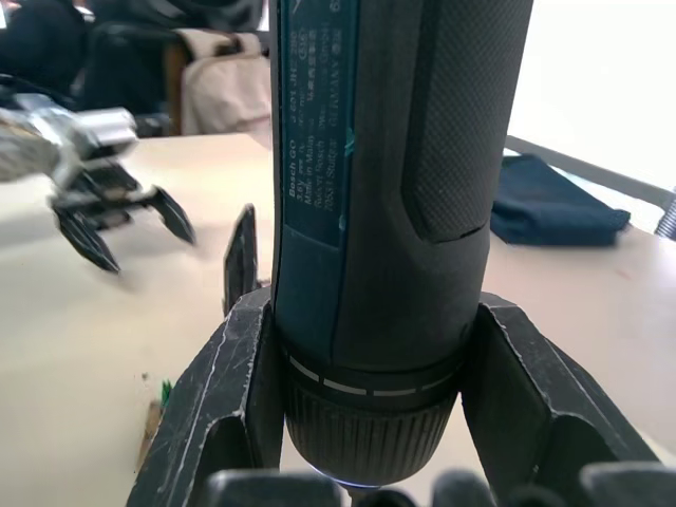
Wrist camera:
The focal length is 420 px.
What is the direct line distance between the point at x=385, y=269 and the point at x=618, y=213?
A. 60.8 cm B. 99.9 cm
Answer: A. 60.8 cm
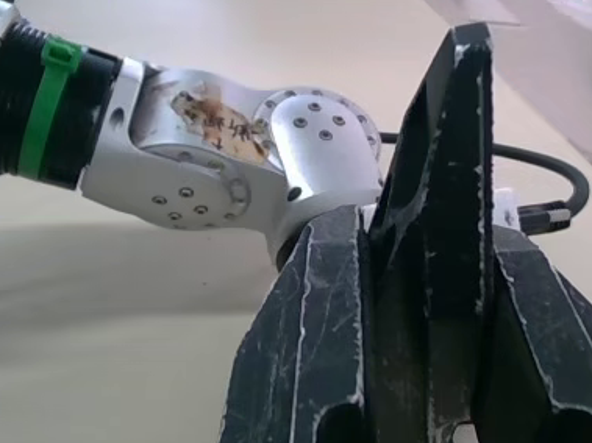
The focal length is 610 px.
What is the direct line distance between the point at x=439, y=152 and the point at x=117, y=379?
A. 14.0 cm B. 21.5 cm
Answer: B. 21.5 cm
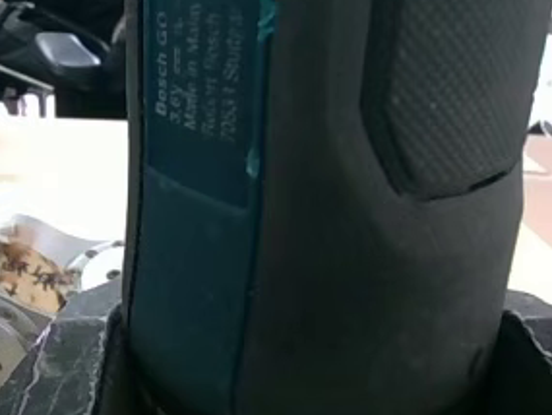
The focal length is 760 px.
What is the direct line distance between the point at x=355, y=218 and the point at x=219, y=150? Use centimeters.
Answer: 1.2 cm.
